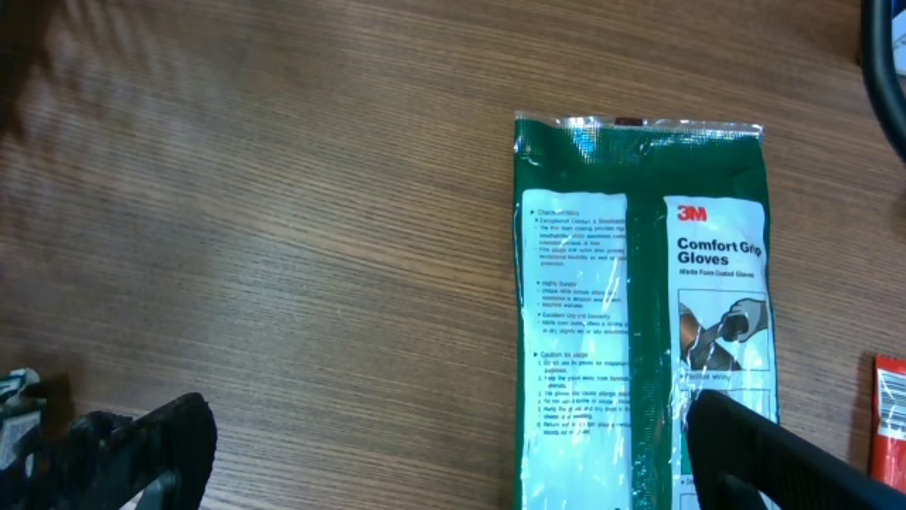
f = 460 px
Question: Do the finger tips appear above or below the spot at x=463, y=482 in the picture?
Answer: Above.

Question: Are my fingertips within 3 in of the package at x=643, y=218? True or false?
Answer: False.

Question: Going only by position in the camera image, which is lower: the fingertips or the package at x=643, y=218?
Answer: The fingertips.

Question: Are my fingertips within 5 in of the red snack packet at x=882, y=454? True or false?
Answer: False.

